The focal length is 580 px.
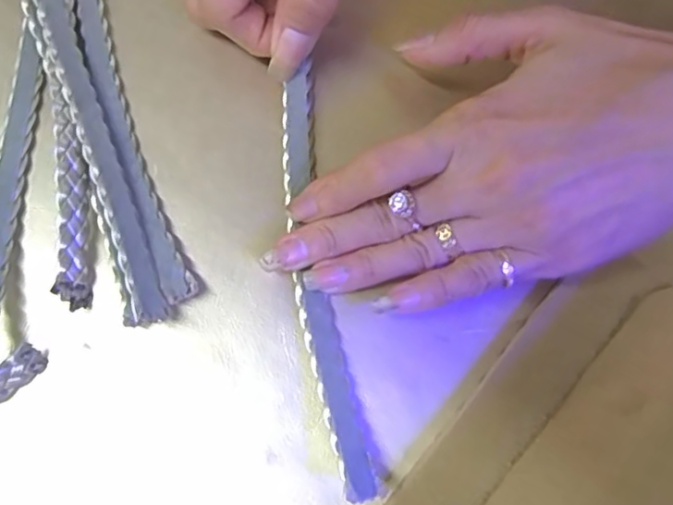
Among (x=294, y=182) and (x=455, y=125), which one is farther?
(x=294, y=182)

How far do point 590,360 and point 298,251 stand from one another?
0.11 metres

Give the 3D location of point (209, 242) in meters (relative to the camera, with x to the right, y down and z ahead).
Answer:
(-0.051, -0.004, 0.229)

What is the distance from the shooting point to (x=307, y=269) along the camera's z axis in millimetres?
221

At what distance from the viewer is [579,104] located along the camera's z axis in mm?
196

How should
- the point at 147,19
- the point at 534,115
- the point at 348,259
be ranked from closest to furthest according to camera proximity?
the point at 534,115
the point at 348,259
the point at 147,19

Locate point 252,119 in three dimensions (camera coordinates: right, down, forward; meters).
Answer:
(-0.035, -0.056, 0.244)

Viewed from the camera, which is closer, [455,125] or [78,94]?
[455,125]

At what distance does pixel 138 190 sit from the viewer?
0.23 meters

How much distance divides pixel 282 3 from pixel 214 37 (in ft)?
0.16

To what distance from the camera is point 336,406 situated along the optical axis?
0.667 feet

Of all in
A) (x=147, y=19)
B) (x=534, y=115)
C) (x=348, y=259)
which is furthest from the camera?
(x=147, y=19)

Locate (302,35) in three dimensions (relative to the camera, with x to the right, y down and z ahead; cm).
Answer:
(-1.3, -8.4, 22.6)

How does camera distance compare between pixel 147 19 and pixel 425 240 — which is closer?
pixel 425 240

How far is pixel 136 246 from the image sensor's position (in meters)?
0.21

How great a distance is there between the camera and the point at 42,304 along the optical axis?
0.23 m

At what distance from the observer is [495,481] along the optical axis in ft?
0.66

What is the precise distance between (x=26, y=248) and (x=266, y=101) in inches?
4.54

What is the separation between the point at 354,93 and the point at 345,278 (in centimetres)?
8.5

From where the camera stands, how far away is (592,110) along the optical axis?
0.19 meters

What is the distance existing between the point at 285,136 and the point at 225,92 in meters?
0.03

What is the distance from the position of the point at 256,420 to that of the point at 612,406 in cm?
11.8

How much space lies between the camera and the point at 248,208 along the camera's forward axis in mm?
234
